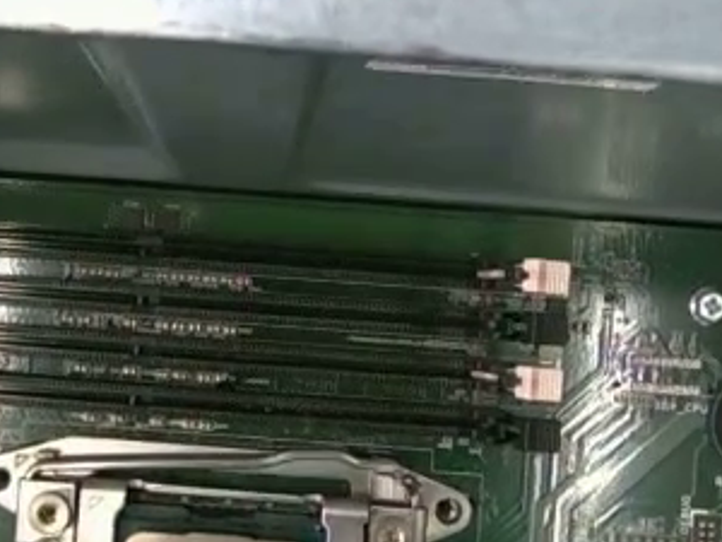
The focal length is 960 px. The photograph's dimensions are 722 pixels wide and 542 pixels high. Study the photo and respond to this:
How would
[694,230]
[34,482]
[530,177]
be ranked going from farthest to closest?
[694,230] > [34,482] > [530,177]

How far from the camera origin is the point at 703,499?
20.9 cm

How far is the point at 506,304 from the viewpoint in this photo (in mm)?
196

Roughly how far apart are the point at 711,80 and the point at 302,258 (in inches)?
5.78

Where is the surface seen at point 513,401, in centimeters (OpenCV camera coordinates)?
(3.0, 2.6, 19.6)

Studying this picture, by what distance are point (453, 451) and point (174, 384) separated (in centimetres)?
6.0

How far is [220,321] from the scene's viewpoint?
19.7 cm

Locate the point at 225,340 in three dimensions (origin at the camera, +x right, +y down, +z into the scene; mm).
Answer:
(-28, 14, 196)

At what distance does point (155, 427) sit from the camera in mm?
195

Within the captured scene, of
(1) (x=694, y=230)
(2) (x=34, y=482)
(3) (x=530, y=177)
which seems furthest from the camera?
(1) (x=694, y=230)

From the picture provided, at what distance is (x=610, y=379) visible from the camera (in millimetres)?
207

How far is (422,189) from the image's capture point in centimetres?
18.2

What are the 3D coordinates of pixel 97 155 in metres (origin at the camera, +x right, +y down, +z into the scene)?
(-0.049, -0.021, 0.172)

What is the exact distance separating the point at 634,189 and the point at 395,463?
2.84 inches

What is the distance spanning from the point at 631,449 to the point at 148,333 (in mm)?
104

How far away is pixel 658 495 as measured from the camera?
0.21m

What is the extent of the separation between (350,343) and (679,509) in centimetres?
7.8

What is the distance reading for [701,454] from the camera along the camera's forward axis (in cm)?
20.9

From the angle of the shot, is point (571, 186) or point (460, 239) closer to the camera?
point (571, 186)

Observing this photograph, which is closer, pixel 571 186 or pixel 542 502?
pixel 571 186

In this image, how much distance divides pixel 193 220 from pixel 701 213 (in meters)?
0.10

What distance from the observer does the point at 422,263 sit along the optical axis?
0.20 m
